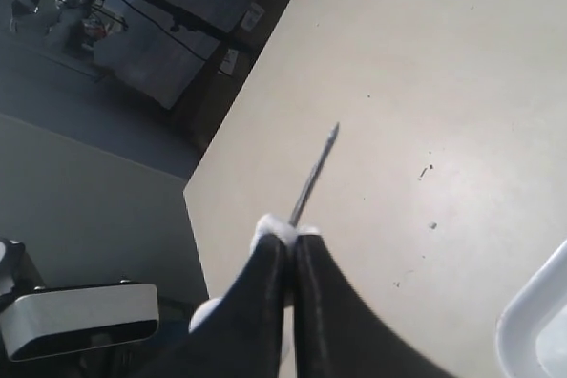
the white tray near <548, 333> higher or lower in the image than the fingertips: lower
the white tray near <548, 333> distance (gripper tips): 20 centimetres
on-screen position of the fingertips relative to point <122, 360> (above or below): above
